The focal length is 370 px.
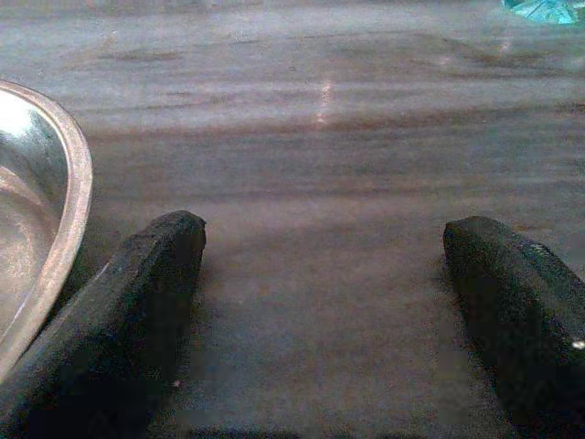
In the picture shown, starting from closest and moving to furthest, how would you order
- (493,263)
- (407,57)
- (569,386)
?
(569,386), (493,263), (407,57)

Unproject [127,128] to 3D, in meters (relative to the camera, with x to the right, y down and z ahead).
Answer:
(-0.071, -0.037, 0.158)

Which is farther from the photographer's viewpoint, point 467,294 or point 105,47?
point 105,47

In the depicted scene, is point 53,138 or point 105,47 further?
point 105,47

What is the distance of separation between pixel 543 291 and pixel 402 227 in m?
0.053

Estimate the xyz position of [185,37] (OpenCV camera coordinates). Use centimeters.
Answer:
(-6.4, -10.4, 21.8)

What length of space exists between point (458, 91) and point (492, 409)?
140 mm

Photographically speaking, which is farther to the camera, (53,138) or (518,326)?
(53,138)

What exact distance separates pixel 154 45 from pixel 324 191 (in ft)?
0.505

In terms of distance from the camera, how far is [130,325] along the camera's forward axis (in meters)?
0.061

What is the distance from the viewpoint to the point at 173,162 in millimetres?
141

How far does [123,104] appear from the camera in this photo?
17.1 cm

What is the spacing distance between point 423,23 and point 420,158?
0.131m

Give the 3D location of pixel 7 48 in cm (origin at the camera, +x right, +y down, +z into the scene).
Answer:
(-16.9, -9.8, 21.8)

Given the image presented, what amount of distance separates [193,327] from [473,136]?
127mm

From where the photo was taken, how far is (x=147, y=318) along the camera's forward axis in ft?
0.214

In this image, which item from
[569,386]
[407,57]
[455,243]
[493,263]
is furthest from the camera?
[407,57]

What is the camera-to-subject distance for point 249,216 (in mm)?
120

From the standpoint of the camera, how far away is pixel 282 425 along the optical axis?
0.253ft

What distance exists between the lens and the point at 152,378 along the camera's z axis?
0.220 ft

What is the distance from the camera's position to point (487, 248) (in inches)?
3.17

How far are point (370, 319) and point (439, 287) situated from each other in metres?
0.022

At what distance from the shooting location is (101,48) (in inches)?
8.45
